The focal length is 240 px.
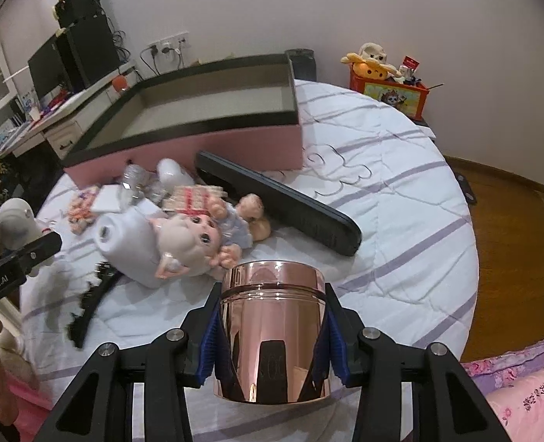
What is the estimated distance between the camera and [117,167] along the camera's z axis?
0.214m

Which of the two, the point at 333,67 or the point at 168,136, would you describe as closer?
the point at 168,136

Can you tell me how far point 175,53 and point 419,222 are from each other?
129.6cm

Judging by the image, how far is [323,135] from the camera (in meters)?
0.250

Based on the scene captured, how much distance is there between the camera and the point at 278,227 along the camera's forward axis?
18.0 centimetres

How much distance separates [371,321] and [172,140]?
8.34 inches

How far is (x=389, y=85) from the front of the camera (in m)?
0.761

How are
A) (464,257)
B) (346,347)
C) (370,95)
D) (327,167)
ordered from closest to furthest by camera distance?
(346,347)
(464,257)
(327,167)
(370,95)

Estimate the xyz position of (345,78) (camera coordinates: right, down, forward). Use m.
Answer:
(0.362, -0.703, 0.988)

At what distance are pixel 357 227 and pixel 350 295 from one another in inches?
1.76

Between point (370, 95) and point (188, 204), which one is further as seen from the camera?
point (370, 95)

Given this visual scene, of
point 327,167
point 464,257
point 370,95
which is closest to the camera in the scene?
point 464,257

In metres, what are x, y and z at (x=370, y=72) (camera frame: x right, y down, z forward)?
(0.377, -0.571, 0.730)

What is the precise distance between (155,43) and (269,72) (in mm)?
1060

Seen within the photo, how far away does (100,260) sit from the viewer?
6.91 inches

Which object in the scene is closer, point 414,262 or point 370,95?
point 414,262

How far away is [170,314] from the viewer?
0.143m

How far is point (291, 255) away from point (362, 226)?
0.059 m

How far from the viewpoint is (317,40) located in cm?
85.8

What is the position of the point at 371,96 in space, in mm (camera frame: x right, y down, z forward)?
(407, -515, 825)

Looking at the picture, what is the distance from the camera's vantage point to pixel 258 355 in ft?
0.229

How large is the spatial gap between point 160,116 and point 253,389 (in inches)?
15.44

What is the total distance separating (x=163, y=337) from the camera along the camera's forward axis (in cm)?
6.9
